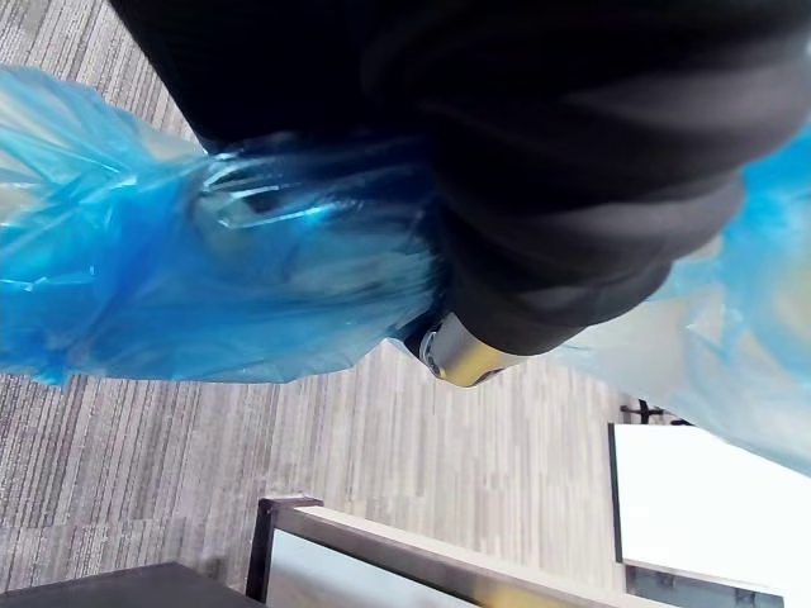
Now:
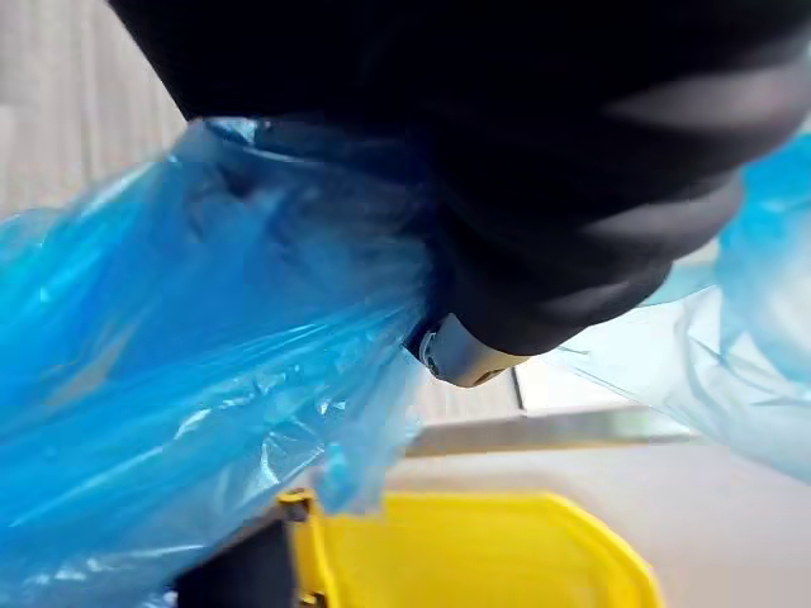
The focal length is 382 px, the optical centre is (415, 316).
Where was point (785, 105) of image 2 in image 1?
on the gripper
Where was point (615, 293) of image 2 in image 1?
on the gripper
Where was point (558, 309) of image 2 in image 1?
on the gripper
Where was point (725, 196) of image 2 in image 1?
on the gripper
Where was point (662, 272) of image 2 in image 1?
on the gripper
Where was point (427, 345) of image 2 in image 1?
on the gripper
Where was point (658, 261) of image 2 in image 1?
on the gripper
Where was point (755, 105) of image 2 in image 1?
on the gripper
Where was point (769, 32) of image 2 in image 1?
on the gripper
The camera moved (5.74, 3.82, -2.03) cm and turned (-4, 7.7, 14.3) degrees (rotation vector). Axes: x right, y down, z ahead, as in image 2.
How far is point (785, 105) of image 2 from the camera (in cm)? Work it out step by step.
Same point in image 1: it moves with the camera, so can't triangulate
Estimated depth: about 4.8 cm
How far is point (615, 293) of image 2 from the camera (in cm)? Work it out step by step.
Same point in image 1: it moves with the camera, so can't triangulate
Estimated depth: about 7.6 cm
